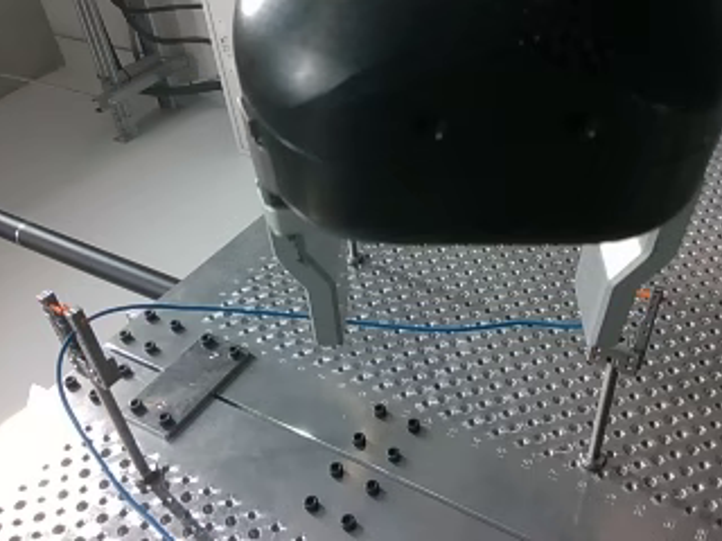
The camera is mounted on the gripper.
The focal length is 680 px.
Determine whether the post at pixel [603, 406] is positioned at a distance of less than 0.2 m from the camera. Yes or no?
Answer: No.
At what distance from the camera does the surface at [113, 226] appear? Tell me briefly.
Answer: Looks like 2.070 m.
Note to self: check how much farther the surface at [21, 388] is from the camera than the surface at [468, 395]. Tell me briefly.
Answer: I'd say 1.138 m.
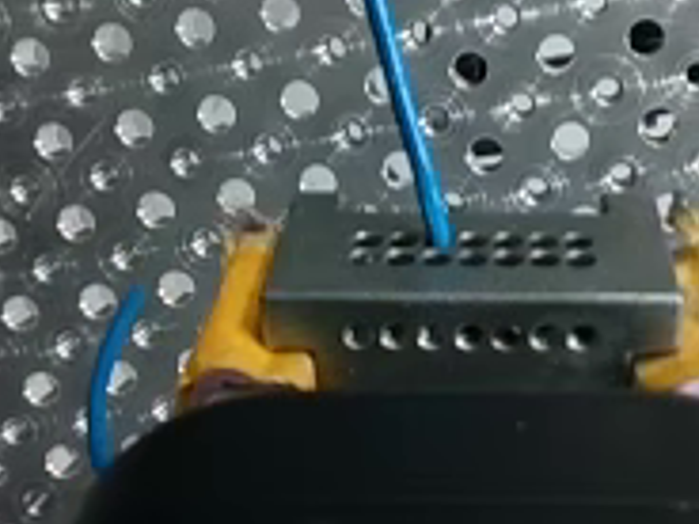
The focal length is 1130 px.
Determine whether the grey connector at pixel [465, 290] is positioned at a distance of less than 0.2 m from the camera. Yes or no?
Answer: Yes.
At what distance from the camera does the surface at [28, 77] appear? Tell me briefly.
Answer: Looks like 0.276 m.
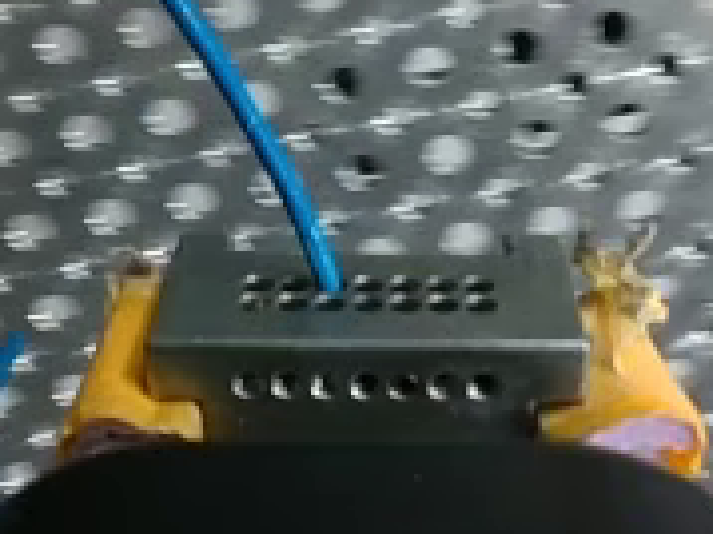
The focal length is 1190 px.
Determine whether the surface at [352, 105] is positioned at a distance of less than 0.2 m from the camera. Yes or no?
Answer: No.
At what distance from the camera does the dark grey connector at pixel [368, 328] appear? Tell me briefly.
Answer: Looks like 0.120 m.
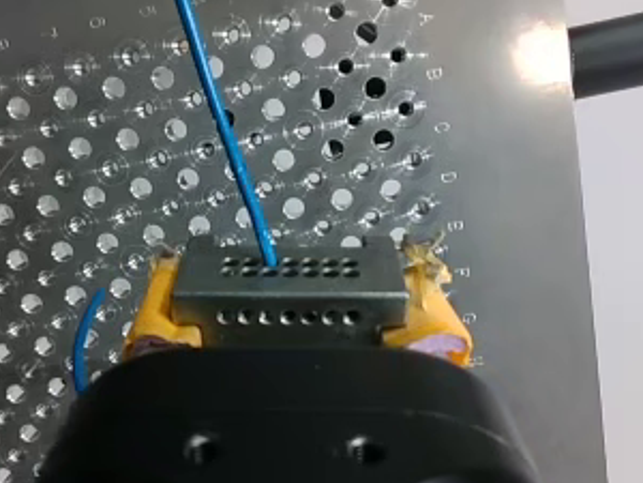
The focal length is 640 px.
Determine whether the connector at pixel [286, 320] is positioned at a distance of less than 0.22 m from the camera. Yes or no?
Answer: Yes.
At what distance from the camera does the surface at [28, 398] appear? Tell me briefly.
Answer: Looks like 0.287 m.
